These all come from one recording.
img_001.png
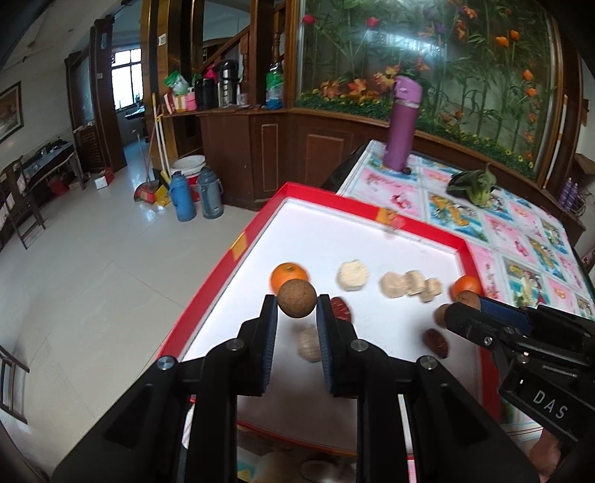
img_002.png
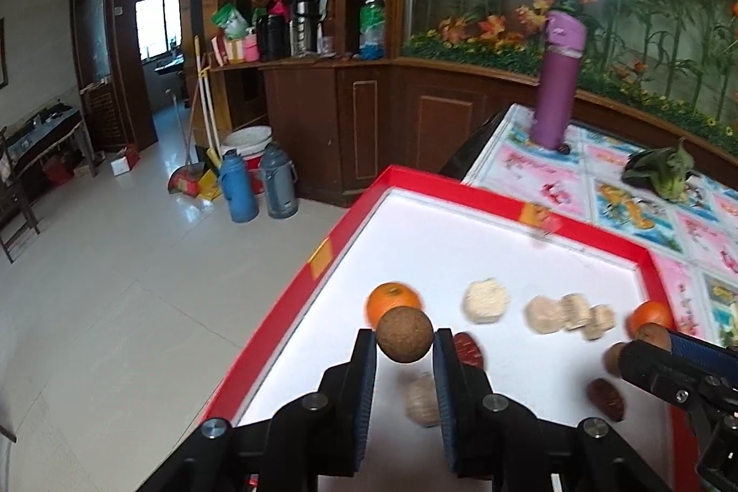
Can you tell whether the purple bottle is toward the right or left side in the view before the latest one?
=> Right
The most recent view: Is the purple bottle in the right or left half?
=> Right
